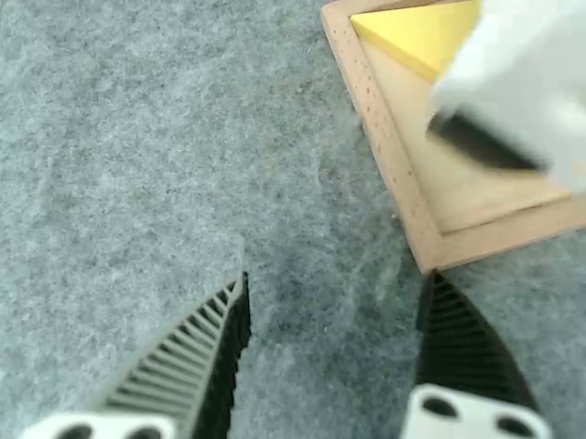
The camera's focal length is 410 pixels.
Prompt: Does pixel (488, 65) appear closer to the camera than pixel (146, 262) in this picture? (Y/N)
Response: Y

Prompt: Find the depth of pixel (85, 229).
Response: The image puts pixel (85, 229) at a depth of 170 mm.

Prompt: Can you tell how far pixel (406, 185) is from the camera?
Response: The estimated depth of pixel (406, 185) from the camera is 156 mm.

Prompt: Find the depth of pixel (84, 247).
Response: From the viewpoint of this photo, pixel (84, 247) is 168 mm away.

Prompt: How far from the camera would you say pixel (461, 288) is?
Response: Looking through the camera, pixel (461, 288) is about 148 mm away.

Prompt: what is distance of pixel (410, 228) to the camera
Response: The depth of pixel (410, 228) is 152 mm.

